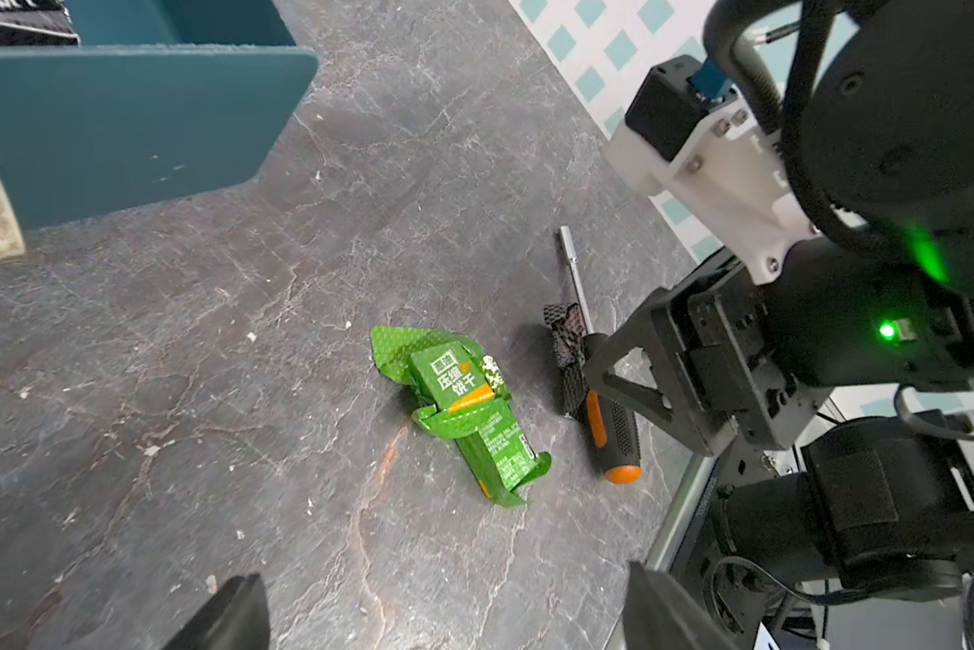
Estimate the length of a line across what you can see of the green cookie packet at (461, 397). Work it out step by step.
Physical size ≈ 11.3 cm
Opposite edges: (395, 327), (537, 477)
Size in the image = √((537 - 395)² + (477 - 327)²) = 207 px
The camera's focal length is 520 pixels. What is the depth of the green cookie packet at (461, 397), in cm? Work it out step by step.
Depth = focal length · physical size / size in the image = 520 · 11.3 / 207 = 28.4 cm
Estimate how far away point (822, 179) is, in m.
0.134
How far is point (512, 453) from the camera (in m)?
0.286
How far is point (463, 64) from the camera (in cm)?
47.3
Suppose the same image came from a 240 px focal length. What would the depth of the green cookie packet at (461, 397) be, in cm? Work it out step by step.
Depth = focal length · physical size / size in the image = 240 · 11.3 / 207 = 13.1 cm
